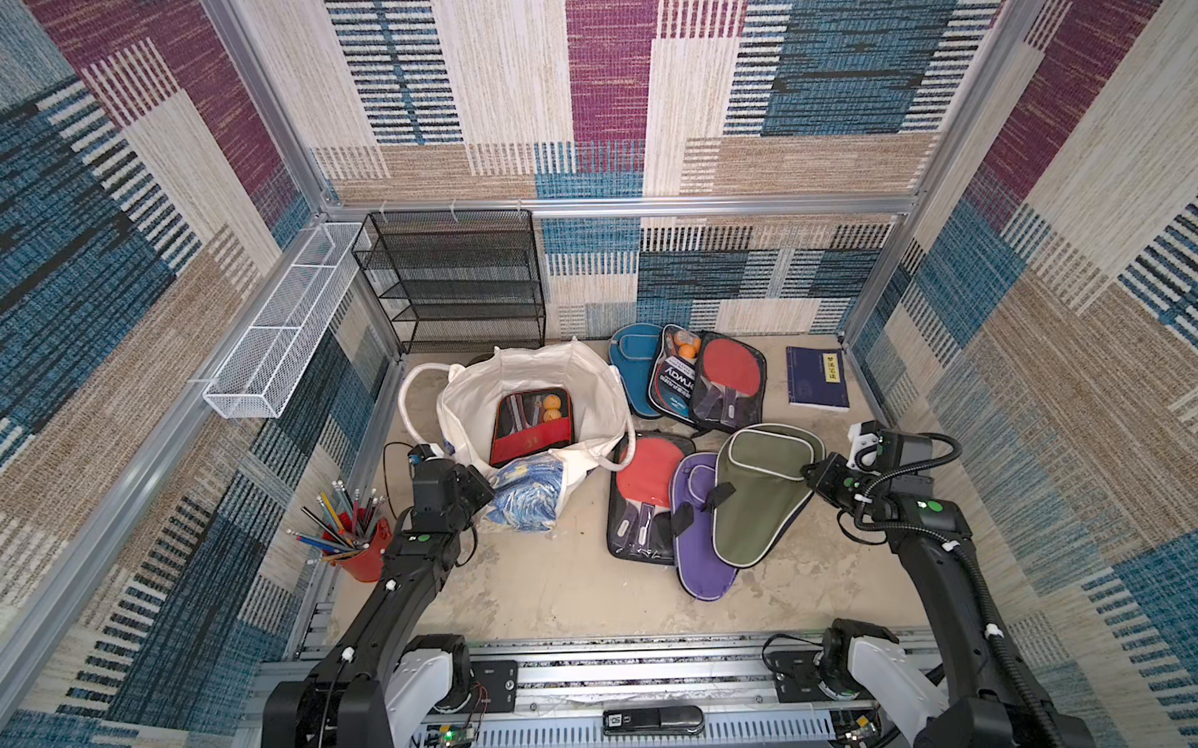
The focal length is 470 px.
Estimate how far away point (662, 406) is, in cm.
101.8
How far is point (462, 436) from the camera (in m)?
0.847
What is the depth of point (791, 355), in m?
1.186
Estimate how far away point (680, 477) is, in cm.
92.3
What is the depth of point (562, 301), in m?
1.170
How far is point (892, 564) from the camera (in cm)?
87.1
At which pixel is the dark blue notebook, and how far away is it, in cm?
(817, 377), 113.8 cm
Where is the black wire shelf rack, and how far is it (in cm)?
(458, 278), 111.1 cm
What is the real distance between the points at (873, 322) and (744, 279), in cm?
34.0
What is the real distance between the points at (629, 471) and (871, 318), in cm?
73.1
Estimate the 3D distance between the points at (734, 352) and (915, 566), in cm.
69.4
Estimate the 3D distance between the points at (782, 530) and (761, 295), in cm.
62.0
